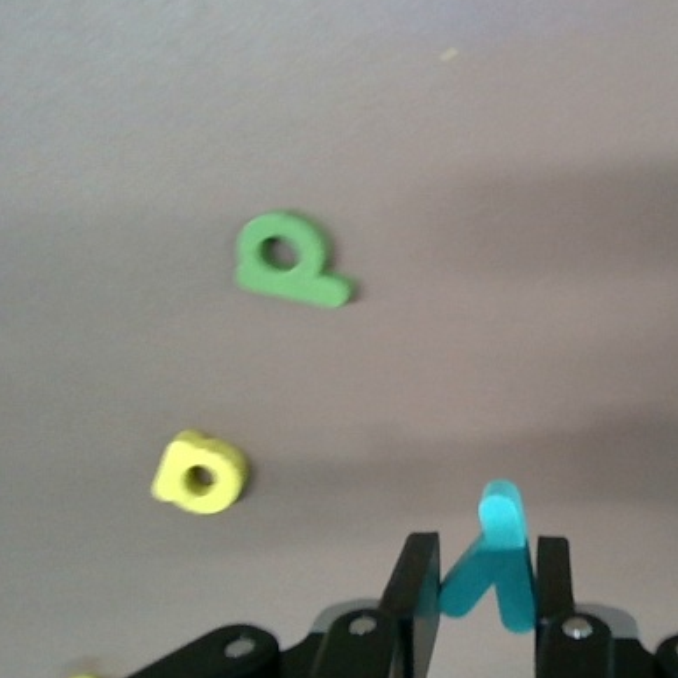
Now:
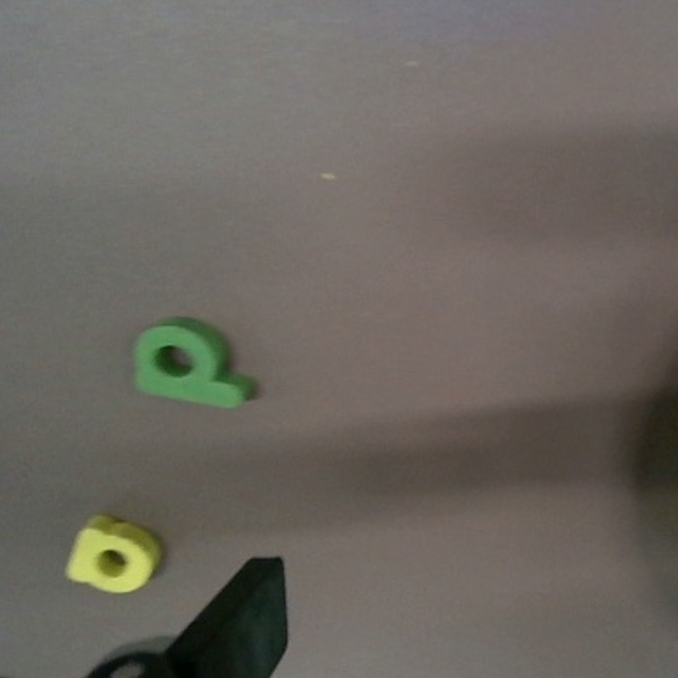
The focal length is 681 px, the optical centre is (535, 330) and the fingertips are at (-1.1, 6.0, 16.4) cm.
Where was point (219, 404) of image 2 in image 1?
[321, 304]
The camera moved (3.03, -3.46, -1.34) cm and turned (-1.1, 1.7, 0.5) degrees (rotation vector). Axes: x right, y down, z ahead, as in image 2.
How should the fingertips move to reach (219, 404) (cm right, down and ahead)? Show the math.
Match in image 1: (321, 304)
Lens distortion: small
With the camera's turn undone = (321, 304) rotated by (1.1, -1.7, -0.5) degrees = (298, 293)
Parallax in y = 293 - 404 = -111 px
Pixels from centre = 293 - 330 = -37 px
Depth = (focal length × move down - pixels from centre × move ahead) / parallax = (681 × (-3.46) - (-37) × (-1.34)) / (-111) = (-2356.26 - 49.58) / (-111) = -2405.84 / (-111) = 21.7 cm
Right of the camera = (x - centre x) × depth / focal length = (219 - 535) × 21.7 / 681 = -10.1 cm
Down from the camera = (y - centre y) × depth / focal length = (404 - 330) × 21.7 / 681 = 2.4 cm
From the fingertips = (right, down, depth) - fingertips = (-10.1, 2.4, 21.7) - (-1.1, 6.0, 16.4) = (-9.0, -3.6, 5.3) cm
Between the fingers? no
